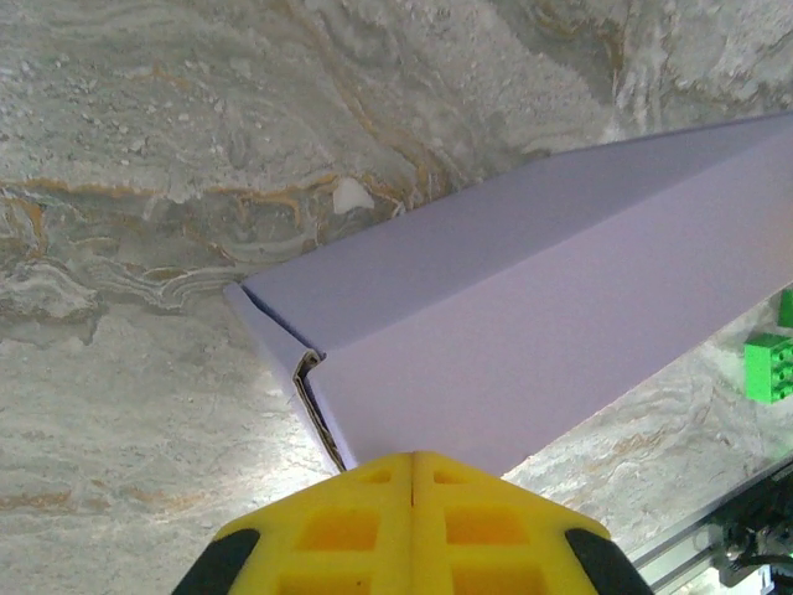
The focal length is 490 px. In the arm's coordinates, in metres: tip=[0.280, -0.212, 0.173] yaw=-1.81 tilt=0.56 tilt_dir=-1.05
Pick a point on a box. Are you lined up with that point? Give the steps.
Box: at (472, 325)
Going straight down, the gripper lands at: (384, 457)
Offset right in the picture ≈ 0.023 m
Offset up in the picture ≈ 0.026 m
Picture right, in the arm's axes = (cos(yaw), sin(yaw)) = (cos(-1.81), sin(-1.81)) = (-0.237, -0.972)
Picture up, in the arm's axes = (-sin(yaw), cos(yaw)) = (0.972, -0.237)
Move = offset right × picture right + offset up × picture up = 0.023 × (-0.237, -0.972) + 0.026 × (0.972, -0.237) = (0.020, -0.029) m
Target = tip + move = (0.280, -0.212) + (0.020, -0.029) = (0.300, -0.241) m
Distance to move = √(0.020² + (-0.029)²) = 0.035 m
Lined up (within 0.02 m)? 0.035 ≥ 0.02, so no
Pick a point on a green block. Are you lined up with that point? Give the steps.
Green block: at (766, 352)
Going straight down, the gripper lands at: (384, 457)
Offset right in the picture ≈ 0.375 m
Offset up in the picture ≈ -0.031 m (as if seen from straight overhead; perspective puts the point's pixel above the landing spot)
Picture right, in the arm's axes = (cos(yaw), sin(yaw)) = (cos(-1.81), sin(-1.81)) = (-0.237, -0.972)
Picture up, in the arm's axes = (-sin(yaw), cos(yaw)) = (0.972, -0.237)
Move = offset right × picture right + offset up × picture up = 0.375 × (-0.237, -0.972) + (-0.031) × (0.972, -0.237) = (-0.119, -0.357) m
Target = tip + move = (0.280, -0.212) + (-0.119, -0.357) = (0.161, -0.569) m
Distance to move = √((-0.119)² + (-0.357)²) = 0.376 m
Lined up (within 0.02 m)? 0.376 ≥ 0.02, so no
